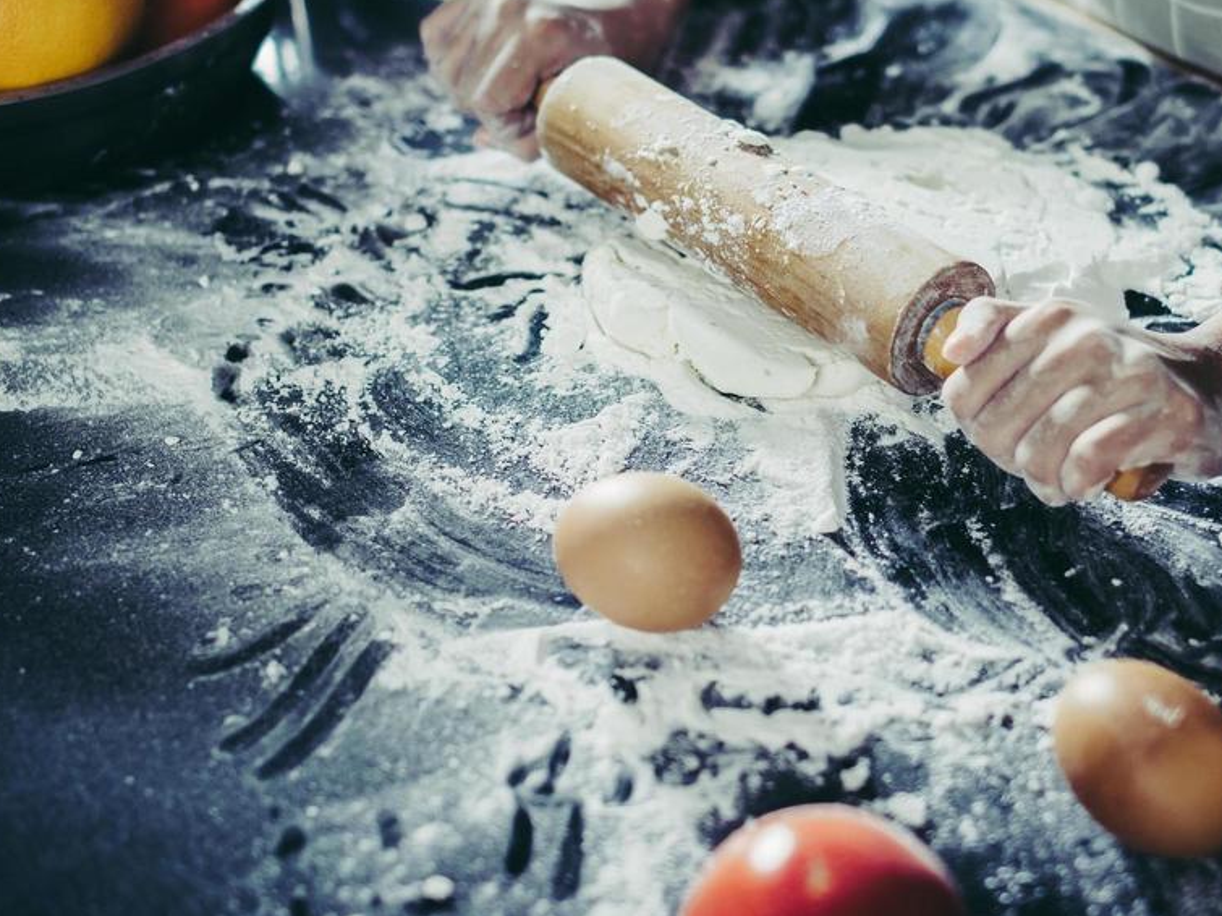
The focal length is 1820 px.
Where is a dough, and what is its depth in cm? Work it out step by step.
Location: (942, 204)
Opposite edges: (557, 342), (1190, 199)
Apparent size = sqrt((1190 - 557)^2 + (342 - 199)^2) = 649 px
Real size: about 23.3 cm
Depth = focal length * real size / apparent size = 1820 * 23.3 / 649 = 65.3 cm
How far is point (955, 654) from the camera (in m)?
0.511
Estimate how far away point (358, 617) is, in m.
0.517
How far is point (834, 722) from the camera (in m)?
0.492
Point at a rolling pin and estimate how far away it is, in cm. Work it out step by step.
Location: (769, 229)
Opposite edges: (549, 86), (1162, 476)
Apparent size = sqrt((1162 - 549)^2 + (476 - 86)^2) = 727 px
Real size: about 24.1 cm
Depth = focal length * real size / apparent size = 1820 * 24.1 / 727 = 60.3 cm
